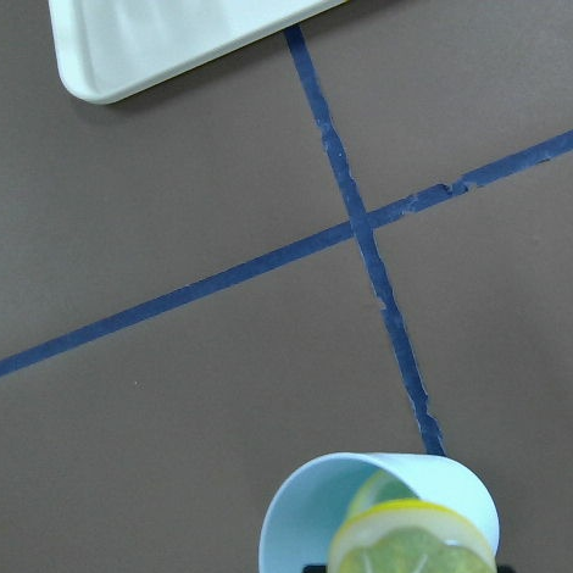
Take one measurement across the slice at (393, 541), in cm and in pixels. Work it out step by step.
Real size: about 4.0 cm
Edge pixels: (333, 541), (487, 541)
Size in the image = 487 - 333 = 154 px
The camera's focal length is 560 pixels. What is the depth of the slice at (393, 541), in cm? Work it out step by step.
Distance from the camera = focal length * real size / size in the image = 560 * 4.0 / 154 = 14.5 cm
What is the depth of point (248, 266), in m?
0.315
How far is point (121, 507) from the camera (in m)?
0.310
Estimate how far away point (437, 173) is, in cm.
29.6
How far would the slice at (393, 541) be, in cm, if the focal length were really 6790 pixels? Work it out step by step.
Distance from the camera = focal length * real size / size in the image = 6790 * 4.0 / 154 = 176.4 cm
